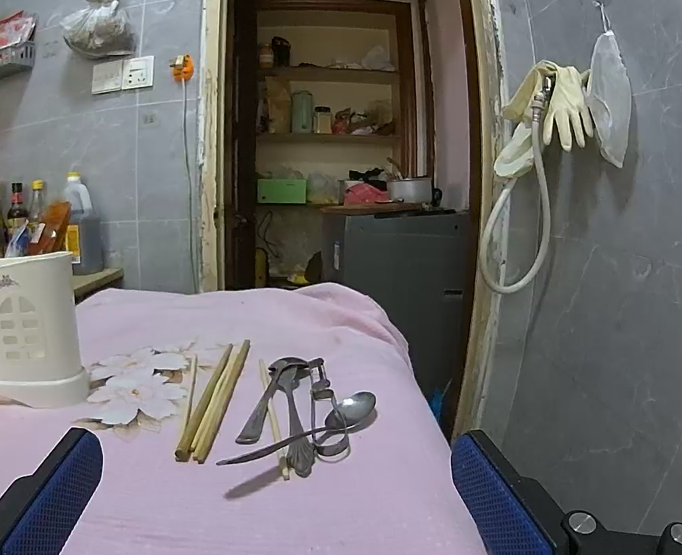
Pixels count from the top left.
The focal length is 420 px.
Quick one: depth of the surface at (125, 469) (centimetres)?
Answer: 22.1 centimetres
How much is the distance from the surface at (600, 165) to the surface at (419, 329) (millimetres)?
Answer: 859 millimetres
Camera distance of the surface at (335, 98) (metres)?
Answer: 2.203 metres
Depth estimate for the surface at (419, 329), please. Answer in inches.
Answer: 56.1 inches
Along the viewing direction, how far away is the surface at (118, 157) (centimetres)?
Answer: 89.5 centimetres
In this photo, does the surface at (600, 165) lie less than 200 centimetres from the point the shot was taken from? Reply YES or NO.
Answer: YES
